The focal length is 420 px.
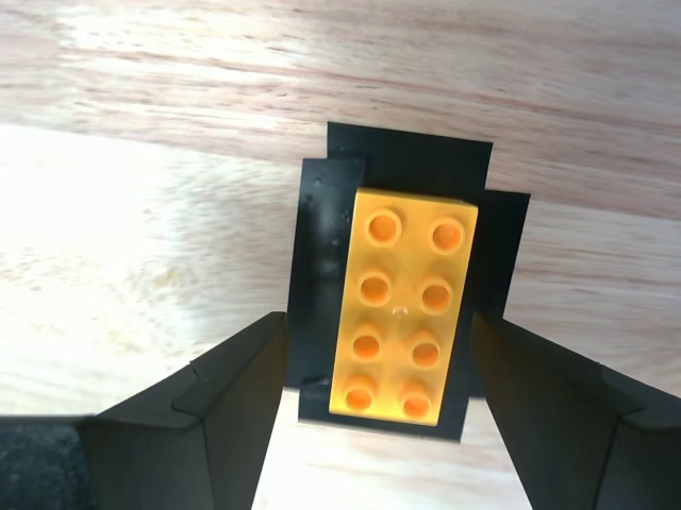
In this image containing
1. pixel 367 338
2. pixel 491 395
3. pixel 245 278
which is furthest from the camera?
pixel 245 278

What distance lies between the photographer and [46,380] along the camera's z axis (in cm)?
15.6

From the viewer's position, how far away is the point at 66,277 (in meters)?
0.145

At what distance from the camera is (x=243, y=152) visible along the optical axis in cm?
13.3

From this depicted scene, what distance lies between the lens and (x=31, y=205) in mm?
140

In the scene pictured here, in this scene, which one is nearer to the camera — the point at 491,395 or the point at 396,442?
the point at 491,395

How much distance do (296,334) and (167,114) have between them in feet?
0.271

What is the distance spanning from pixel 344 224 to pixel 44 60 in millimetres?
106

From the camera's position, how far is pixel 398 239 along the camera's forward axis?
0.113 metres

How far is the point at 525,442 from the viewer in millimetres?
82

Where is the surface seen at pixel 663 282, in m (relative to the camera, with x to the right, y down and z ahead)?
(0.103, 0.009, 0.136)

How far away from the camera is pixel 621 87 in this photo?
123 mm

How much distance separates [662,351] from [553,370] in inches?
3.90

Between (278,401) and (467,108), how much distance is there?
0.099m

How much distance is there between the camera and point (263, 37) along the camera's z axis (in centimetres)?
12.4

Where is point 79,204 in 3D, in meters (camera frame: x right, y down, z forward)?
(-0.090, -0.017, 0.139)

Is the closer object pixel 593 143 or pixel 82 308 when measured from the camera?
pixel 593 143

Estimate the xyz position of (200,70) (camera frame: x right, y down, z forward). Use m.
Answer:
(-0.045, -0.056, 0.127)

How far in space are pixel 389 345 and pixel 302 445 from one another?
0.217 ft

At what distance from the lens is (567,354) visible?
80mm

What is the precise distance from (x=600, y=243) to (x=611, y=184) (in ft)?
0.062

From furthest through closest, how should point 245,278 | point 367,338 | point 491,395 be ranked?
point 245,278 → point 367,338 → point 491,395
